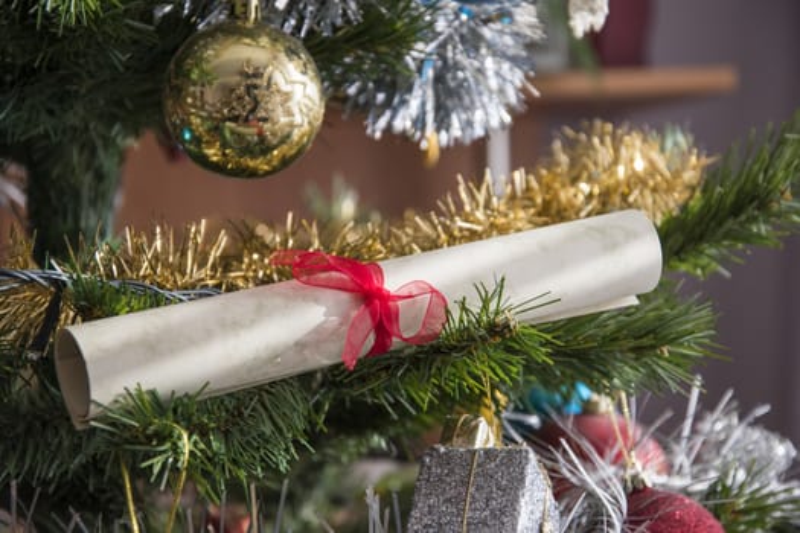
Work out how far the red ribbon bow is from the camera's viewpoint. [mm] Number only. 554
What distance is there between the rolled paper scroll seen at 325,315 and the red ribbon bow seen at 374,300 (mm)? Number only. 18
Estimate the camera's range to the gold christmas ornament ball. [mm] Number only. 574
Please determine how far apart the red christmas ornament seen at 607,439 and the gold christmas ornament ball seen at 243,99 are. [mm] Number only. 218
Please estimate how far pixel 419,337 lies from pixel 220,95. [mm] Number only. 115
